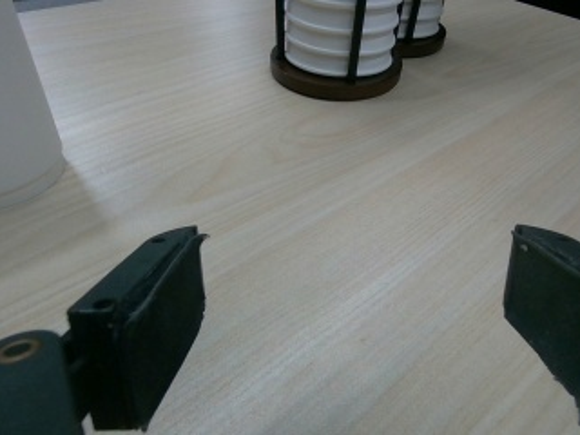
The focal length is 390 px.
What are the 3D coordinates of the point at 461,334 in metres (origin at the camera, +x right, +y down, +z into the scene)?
(0.068, 0.047, 0.151)

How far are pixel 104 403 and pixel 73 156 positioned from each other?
19.8 centimetres

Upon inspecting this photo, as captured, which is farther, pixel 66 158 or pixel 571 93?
pixel 571 93

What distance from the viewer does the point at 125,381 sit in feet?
0.217

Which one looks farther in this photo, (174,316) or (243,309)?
(243,309)

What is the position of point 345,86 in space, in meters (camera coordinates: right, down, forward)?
(0.040, -0.093, 0.277)

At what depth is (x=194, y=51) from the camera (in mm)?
342

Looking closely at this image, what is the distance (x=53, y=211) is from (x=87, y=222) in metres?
0.020

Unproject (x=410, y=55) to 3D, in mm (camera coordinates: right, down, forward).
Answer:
(108, -145, 343)

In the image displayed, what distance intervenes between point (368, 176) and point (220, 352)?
0.127 meters

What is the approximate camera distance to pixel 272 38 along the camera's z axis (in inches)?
14.51

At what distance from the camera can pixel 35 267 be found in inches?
6.89

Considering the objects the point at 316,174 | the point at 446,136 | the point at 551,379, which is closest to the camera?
the point at 551,379

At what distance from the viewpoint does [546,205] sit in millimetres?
207

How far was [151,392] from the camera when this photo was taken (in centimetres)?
7.3

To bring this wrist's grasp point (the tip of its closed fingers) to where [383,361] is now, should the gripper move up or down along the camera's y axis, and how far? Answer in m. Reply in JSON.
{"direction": "down", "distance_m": 0.046}

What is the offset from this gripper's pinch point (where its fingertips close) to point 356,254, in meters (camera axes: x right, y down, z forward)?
(0.011, 0.010, 0.069)

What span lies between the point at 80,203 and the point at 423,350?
6.85 inches

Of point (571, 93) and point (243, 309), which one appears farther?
point (571, 93)

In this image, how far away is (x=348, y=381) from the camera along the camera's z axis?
0.138m

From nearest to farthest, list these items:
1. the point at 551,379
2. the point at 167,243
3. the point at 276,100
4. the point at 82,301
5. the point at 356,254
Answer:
the point at 82,301, the point at 167,243, the point at 551,379, the point at 356,254, the point at 276,100

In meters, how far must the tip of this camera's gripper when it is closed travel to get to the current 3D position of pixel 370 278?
0.064

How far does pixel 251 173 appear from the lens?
22.3 centimetres

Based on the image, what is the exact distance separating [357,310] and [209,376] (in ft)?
0.202

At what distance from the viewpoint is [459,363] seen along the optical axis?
0.142m

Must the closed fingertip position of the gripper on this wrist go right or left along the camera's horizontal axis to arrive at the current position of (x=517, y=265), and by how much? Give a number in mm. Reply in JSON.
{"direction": "right", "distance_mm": 33}

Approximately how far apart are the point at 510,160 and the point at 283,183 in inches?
5.72
